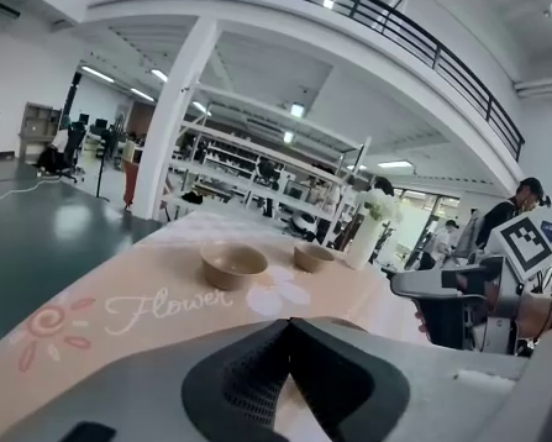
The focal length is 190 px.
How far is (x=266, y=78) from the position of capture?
2.929 m

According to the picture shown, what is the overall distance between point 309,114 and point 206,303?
3.938m

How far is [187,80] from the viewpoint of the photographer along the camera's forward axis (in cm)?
158.3

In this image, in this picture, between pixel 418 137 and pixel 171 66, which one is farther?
pixel 171 66

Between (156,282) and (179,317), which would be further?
(156,282)

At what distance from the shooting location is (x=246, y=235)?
563 mm

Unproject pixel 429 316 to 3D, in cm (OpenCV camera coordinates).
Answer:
(18.7, 11.9, 17.2)

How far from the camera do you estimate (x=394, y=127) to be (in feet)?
8.886

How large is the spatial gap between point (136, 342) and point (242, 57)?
3655mm

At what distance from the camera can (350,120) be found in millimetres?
3225

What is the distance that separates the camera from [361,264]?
570 millimetres

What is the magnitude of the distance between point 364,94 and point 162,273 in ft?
10.259

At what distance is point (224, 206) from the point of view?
2.419 meters

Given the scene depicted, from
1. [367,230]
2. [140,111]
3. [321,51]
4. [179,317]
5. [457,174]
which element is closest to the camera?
[179,317]

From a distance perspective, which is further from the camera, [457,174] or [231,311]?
[457,174]

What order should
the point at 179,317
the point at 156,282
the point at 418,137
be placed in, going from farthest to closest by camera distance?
the point at 418,137
the point at 156,282
the point at 179,317

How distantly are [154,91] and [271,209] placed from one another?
5207 mm

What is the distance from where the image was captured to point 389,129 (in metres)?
2.831

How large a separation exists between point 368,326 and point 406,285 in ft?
0.555

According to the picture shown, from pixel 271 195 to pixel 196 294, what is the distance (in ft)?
6.088

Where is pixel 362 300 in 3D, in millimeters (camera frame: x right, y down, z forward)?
(199, 186, 386)

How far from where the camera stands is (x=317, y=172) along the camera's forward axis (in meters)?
1.885

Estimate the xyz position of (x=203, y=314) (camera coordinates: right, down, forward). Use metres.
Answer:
(-0.097, 0.122, 0.223)
